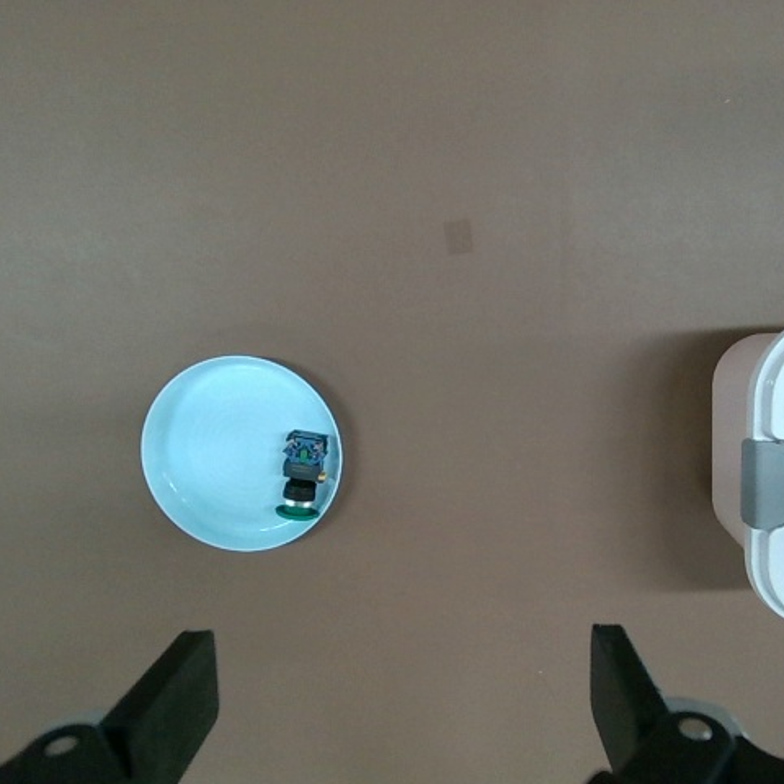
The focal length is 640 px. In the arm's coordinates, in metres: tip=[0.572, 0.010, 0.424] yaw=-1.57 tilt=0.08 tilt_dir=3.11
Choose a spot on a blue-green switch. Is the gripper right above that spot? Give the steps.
Blue-green switch: at (304, 474)
Where the gripper would land: (438, 389)
Offset right in the image ≈ -0.121 m
Offset up in the image ≈ -0.070 m
Image right, in the arm's axes = (cos(yaw), sin(yaw)) = (cos(-1.57), sin(-1.57)) = (0.001, -1.000)
Image up, in the arm's axes = (-sin(yaw), cos(yaw)) = (1.000, 0.001)
Move = offset right × image right + offset up × image up = -0.121 × (0.001, -1.000) + (-0.070) × (1.000, 0.001) = (-0.070, 0.121) m
New position = tip + move = (0.572, 0.010) + (-0.070, 0.121) = (0.502, 0.131) m
Distance to move = √((-0.070)² + 0.121²) = 0.140 m
Lined up (within 0.02 m)? 0.140 ≥ 0.02, so no
